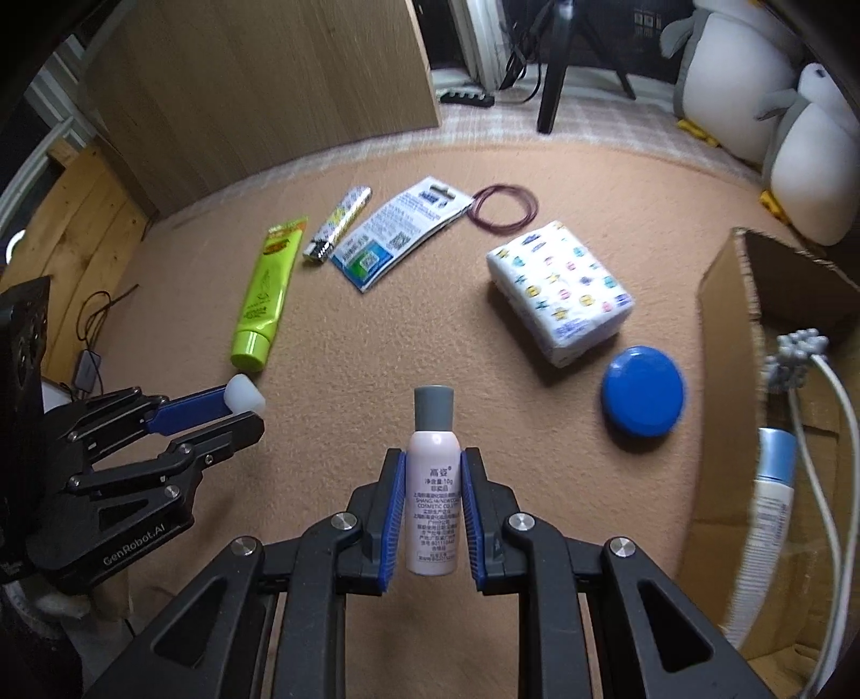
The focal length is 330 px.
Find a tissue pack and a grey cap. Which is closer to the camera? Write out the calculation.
Tissue pack: at (559, 291), depth ≈ 16.1 cm
Grey cap: at (434, 408), depth ≈ 12.0 cm
Comparison: 12.0 < 16.1
Closer to the camera: grey cap
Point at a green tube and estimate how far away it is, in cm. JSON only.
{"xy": [266, 293], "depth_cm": 23.8}
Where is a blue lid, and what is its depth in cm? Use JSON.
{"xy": [643, 390], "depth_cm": 14.7}
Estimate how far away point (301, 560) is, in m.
0.064
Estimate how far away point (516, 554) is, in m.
0.071
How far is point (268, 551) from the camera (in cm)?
7.0
